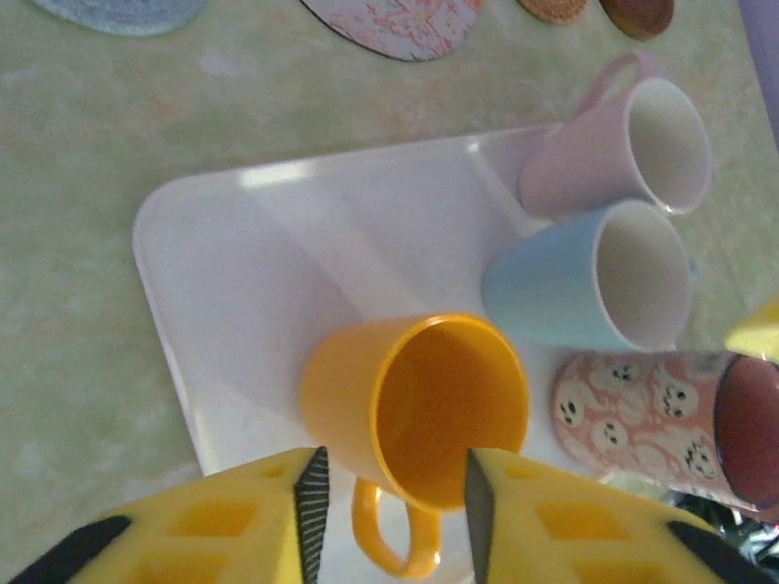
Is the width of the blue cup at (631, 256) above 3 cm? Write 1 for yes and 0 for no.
1
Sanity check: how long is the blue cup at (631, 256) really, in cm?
12 cm
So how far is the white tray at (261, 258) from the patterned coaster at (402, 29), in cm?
19 cm
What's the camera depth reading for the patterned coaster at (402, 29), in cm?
33 cm
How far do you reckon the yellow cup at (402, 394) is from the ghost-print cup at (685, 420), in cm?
16 cm
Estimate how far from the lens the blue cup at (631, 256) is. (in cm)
29 cm
